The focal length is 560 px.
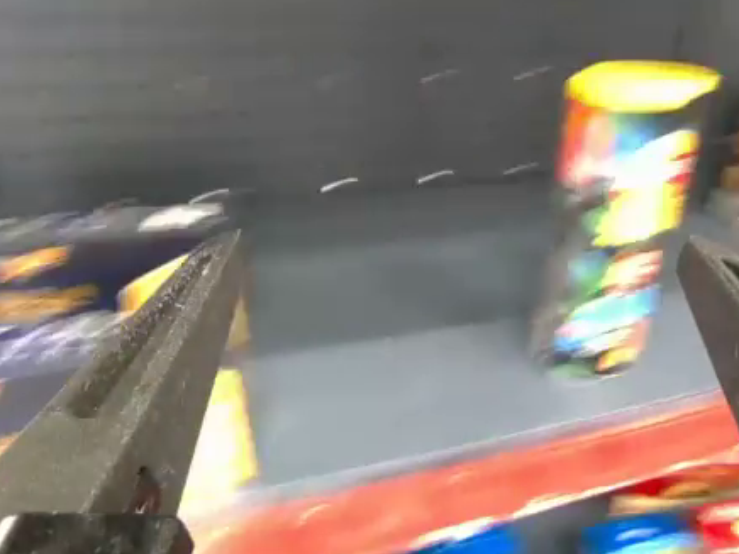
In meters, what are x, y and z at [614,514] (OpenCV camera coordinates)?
(0.268, 0.260, 0.580)

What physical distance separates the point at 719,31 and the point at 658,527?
0.524 m

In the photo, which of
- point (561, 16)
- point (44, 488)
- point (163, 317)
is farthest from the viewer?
point (561, 16)

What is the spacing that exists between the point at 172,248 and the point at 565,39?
39.5cm

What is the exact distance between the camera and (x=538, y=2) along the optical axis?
0.482 metres

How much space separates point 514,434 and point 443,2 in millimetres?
355

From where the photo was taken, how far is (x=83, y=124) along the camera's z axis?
0.460 meters

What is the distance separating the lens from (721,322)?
0.320 feet

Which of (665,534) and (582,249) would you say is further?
(665,534)

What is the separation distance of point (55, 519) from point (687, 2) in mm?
633

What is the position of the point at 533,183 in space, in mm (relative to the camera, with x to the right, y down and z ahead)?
(183, -104, 606)

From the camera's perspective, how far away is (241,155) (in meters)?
0.506

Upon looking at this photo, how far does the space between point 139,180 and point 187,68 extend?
0.107 m

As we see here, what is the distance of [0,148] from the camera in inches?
17.97

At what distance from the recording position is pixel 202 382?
9.8 centimetres

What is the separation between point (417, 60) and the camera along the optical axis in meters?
0.491

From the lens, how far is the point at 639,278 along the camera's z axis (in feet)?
1.161

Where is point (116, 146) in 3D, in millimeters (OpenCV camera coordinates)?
(-208, -107, 476)

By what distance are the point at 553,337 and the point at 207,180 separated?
0.330 m

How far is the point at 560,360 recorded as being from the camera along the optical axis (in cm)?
40.1

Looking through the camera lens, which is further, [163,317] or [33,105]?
[33,105]

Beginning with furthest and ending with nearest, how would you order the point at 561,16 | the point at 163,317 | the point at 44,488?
the point at 561,16
the point at 163,317
the point at 44,488

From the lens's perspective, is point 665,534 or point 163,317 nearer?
point 163,317
